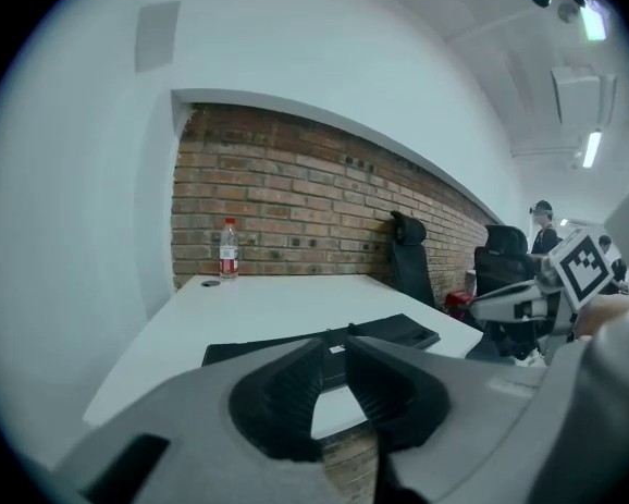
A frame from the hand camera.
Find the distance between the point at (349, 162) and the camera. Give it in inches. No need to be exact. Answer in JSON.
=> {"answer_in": 28}
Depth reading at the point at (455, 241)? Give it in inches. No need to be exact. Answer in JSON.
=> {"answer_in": 45}
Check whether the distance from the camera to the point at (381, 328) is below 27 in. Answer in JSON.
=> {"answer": true}
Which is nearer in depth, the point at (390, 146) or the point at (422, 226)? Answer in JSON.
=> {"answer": "point at (390, 146)"}
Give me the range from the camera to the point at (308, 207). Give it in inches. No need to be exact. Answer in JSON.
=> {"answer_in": 27}
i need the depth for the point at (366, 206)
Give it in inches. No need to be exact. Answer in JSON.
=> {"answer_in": 31}
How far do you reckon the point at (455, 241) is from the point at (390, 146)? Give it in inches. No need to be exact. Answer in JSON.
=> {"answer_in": 41}
